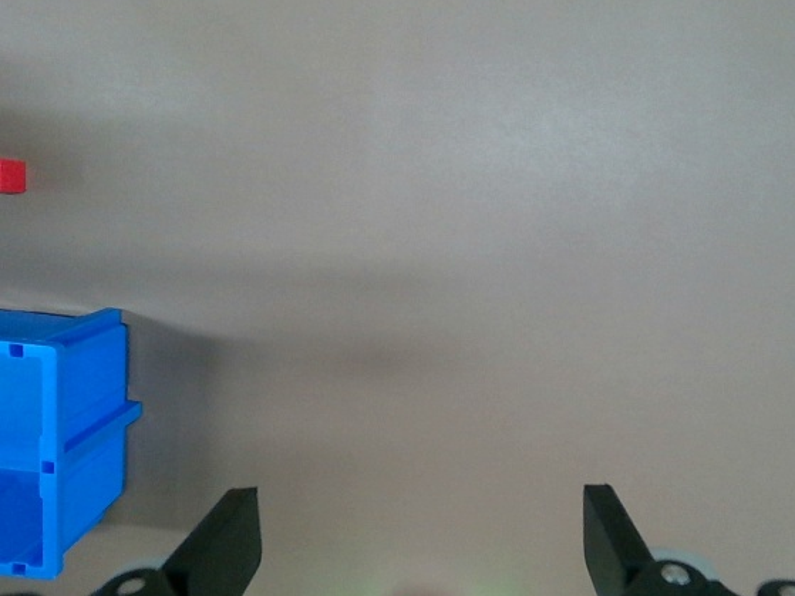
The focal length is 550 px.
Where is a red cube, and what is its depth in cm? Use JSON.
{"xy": [13, 174], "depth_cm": 61.5}
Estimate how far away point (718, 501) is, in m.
0.696
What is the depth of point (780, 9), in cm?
59.3
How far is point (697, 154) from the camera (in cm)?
62.2
